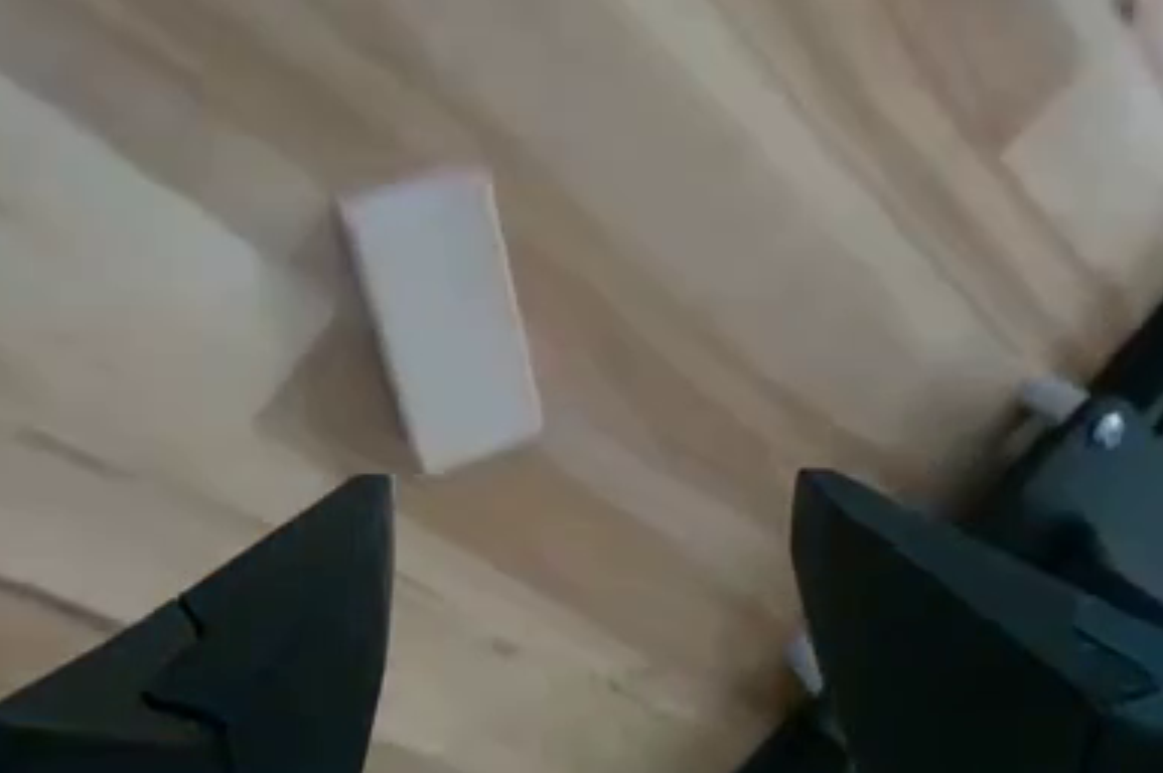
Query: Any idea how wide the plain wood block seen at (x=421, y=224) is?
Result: 30mm
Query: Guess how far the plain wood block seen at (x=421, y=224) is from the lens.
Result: 200mm
